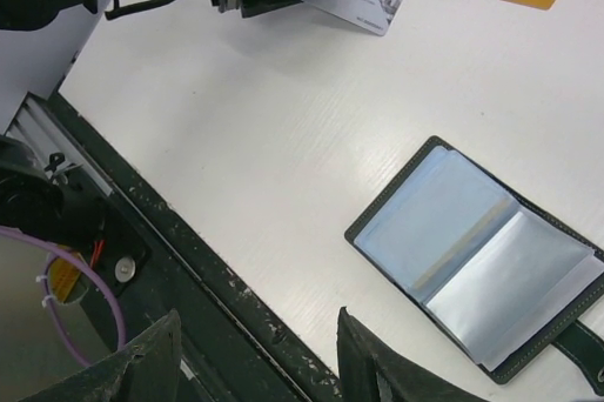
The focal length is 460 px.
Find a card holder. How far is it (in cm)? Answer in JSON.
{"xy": [504, 277], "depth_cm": 30.5}
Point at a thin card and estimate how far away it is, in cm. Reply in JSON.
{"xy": [366, 4], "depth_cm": 40.6}
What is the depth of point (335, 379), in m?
0.363
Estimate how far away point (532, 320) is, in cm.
28.9
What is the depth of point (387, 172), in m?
0.368
